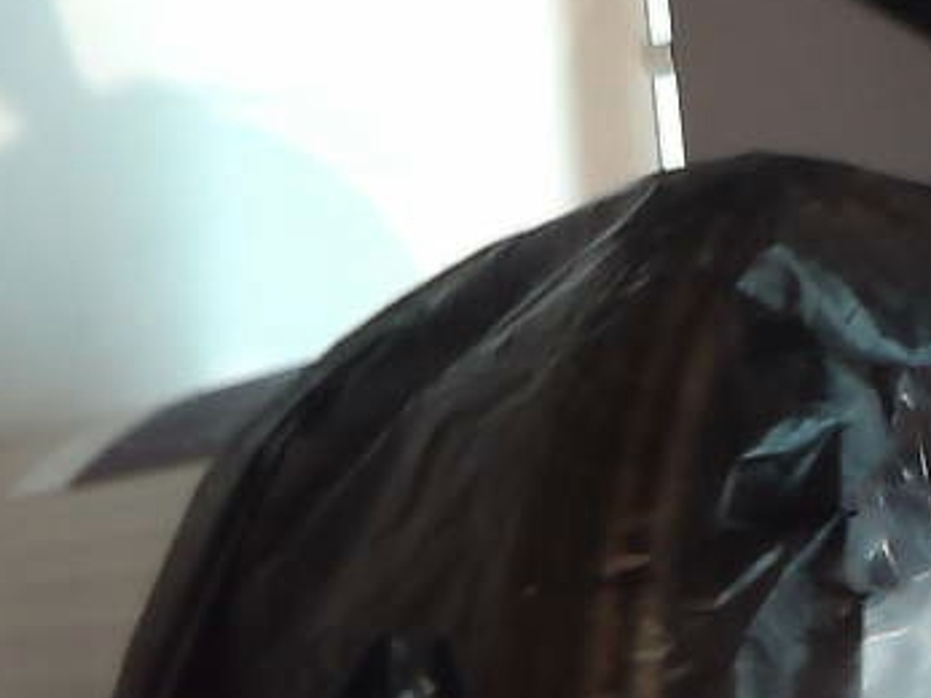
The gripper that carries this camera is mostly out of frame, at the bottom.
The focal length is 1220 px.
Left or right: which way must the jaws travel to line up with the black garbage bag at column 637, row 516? right
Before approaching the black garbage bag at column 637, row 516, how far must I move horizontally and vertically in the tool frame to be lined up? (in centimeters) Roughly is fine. right 2cm, down 3cm
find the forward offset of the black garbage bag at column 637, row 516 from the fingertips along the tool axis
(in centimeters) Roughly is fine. 4cm
